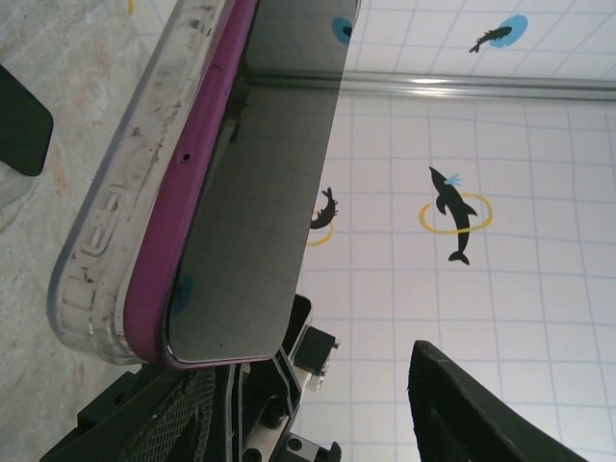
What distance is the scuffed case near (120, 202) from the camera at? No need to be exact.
6 cm.
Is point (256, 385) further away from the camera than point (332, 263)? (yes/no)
No.
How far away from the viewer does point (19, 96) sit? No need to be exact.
35 cm.
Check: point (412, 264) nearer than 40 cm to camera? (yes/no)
No.
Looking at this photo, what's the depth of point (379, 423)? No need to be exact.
60 cm.
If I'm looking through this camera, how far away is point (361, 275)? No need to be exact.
66 cm.
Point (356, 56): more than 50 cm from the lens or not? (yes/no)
Yes.
